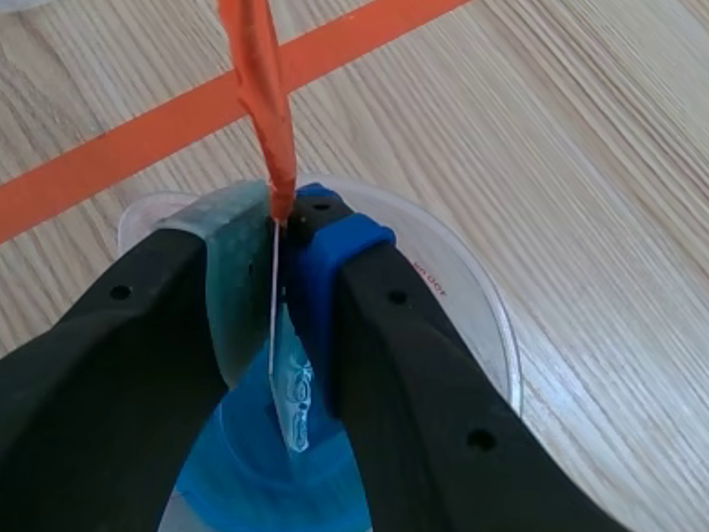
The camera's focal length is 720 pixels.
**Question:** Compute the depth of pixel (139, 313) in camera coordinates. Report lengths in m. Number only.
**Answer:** 0.084

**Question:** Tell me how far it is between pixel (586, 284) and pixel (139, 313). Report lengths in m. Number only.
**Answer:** 0.218

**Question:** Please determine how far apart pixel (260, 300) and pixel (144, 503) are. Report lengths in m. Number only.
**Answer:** 0.041

